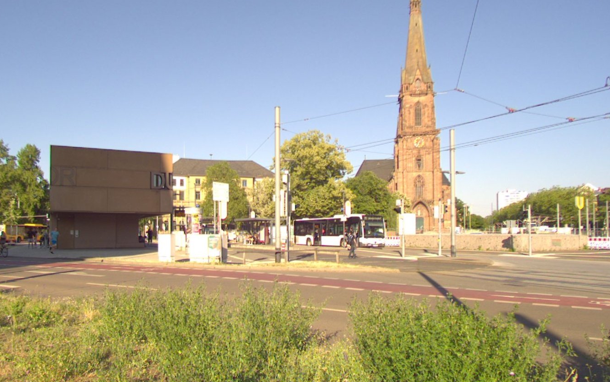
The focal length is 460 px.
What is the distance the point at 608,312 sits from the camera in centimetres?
934

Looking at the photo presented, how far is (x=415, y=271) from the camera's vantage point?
1950 cm

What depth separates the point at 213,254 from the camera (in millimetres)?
18363

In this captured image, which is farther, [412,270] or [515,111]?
[412,270]

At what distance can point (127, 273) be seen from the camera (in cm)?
1589

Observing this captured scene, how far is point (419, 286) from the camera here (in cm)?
1313

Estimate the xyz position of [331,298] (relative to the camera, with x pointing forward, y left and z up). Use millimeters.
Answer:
(10584, -593, -2406)

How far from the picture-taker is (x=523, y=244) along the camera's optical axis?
3778 centimetres

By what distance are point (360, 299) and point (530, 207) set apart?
27.9 metres

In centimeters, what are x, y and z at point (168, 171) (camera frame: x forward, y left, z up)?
(3556, 1095, 156)

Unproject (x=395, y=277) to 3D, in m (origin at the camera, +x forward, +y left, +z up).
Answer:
(15.66, -3.00, -2.83)

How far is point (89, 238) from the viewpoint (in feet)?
115

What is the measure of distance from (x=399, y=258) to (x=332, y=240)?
1447 centimetres

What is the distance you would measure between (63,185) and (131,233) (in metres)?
7.67

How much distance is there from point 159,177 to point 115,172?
136 inches

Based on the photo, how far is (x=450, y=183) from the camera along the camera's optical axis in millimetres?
27300

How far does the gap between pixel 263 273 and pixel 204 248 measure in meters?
5.07

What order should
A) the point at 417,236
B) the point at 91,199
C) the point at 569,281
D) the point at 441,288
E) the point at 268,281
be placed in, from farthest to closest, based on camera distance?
the point at 417,236
the point at 91,199
the point at 569,281
the point at 268,281
the point at 441,288

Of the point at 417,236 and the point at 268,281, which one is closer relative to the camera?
the point at 268,281

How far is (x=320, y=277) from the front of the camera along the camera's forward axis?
1499 cm

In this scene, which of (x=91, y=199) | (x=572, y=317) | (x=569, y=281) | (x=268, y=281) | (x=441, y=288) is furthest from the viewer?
(x=91, y=199)

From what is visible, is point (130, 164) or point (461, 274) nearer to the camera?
point (461, 274)

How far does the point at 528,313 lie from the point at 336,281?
19.7 ft
